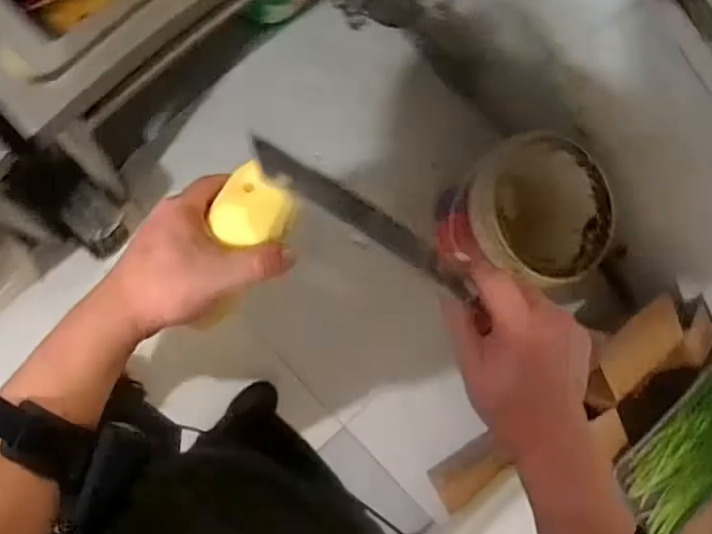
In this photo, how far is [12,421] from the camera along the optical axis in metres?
0.29

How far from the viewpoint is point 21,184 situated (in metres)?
0.88

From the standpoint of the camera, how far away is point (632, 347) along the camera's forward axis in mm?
1124

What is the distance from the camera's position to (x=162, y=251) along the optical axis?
35.2 cm

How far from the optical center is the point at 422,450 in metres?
1.34

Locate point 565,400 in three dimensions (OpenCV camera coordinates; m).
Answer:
(0.131, 0.079, 0.348)

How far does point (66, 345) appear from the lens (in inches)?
12.57

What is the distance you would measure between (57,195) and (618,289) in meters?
1.37

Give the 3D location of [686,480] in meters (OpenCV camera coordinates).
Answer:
(0.770, 0.451, 1.151)

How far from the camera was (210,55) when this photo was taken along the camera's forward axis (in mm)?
1249

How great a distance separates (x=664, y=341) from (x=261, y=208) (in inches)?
42.14

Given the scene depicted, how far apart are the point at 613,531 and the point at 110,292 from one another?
0.36 m

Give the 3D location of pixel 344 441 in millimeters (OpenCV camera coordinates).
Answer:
(-24, 403, 1349)

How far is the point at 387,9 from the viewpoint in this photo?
1367mm

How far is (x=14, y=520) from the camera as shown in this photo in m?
0.27
